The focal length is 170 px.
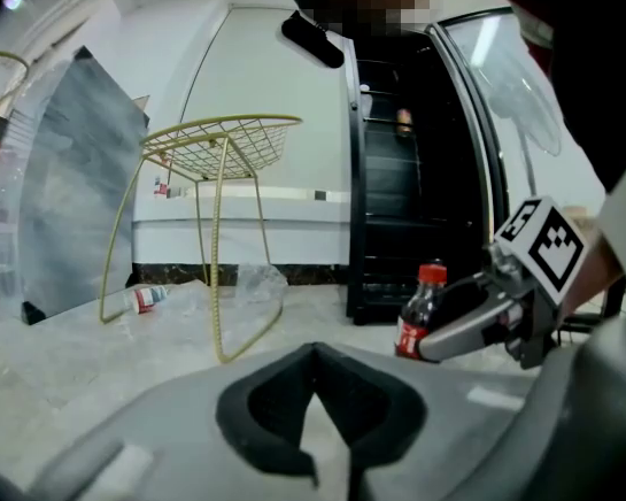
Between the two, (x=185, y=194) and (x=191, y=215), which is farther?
(x=185, y=194)

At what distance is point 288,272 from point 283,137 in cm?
79.6

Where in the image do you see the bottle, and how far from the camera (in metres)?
(420, 310), 0.152 metres

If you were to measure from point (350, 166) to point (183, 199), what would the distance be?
2.301ft

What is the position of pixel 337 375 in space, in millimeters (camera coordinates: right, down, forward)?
(13, 64, 76)

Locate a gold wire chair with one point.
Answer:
[224,152]

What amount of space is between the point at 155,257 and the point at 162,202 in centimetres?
25.0

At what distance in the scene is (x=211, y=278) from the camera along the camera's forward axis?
0.248 meters

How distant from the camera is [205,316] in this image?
0.376 m

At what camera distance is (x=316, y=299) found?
580 millimetres

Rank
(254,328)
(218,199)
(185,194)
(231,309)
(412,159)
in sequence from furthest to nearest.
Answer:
(185,194) → (412,159) → (231,309) → (254,328) → (218,199)

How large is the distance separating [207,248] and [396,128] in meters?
0.951

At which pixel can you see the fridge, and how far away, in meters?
(392, 195), 0.622 meters

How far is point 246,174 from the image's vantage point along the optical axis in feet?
1.736

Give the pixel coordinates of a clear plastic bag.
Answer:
(254,284)

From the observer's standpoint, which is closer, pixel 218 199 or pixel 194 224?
pixel 218 199

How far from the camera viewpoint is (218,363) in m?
0.222

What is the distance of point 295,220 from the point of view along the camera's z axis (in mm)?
746

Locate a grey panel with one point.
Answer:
(75, 185)

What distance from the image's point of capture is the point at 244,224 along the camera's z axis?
0.710 m

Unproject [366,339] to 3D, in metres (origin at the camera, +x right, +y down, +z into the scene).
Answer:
(0.112, 0.182, 0.322)

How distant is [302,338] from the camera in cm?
32.6
